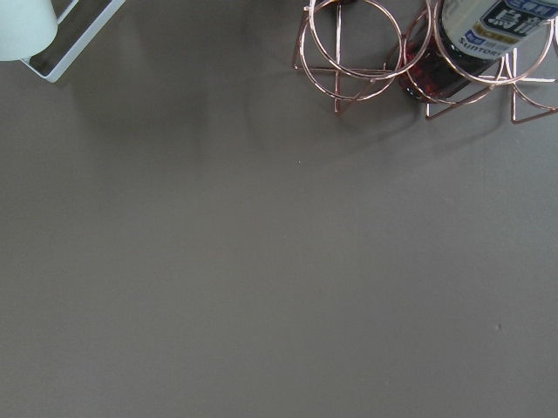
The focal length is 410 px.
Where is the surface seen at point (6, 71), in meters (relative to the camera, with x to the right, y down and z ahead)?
(-0.251, -0.129, 0.371)

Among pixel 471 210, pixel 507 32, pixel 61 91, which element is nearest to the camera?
pixel 507 32

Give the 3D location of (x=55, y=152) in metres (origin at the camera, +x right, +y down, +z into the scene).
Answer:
(-0.208, -0.054, 0.376)

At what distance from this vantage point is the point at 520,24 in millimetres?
240

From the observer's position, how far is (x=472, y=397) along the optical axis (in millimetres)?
407

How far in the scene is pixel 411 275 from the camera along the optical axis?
40.1 centimetres

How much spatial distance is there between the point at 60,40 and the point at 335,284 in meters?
0.34

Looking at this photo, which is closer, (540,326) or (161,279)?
(161,279)

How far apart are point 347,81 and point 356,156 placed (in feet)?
0.24

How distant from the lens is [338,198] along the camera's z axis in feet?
1.29

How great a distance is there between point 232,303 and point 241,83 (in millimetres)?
211

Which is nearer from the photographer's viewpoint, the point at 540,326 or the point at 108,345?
the point at 108,345

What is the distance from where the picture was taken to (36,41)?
11.46 inches

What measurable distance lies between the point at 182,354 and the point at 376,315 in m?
0.19

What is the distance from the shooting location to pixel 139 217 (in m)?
0.38

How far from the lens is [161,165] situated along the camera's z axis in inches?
15.07

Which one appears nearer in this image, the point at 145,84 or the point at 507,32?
the point at 507,32

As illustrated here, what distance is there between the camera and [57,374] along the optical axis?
37.9cm

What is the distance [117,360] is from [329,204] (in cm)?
25.0

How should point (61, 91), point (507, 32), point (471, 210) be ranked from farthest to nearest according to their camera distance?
point (471, 210) → point (61, 91) → point (507, 32)

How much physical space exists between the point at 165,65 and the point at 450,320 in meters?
0.37

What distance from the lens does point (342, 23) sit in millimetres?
393

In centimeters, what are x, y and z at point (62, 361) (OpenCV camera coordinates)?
(-20.3, 14.1, 37.9)
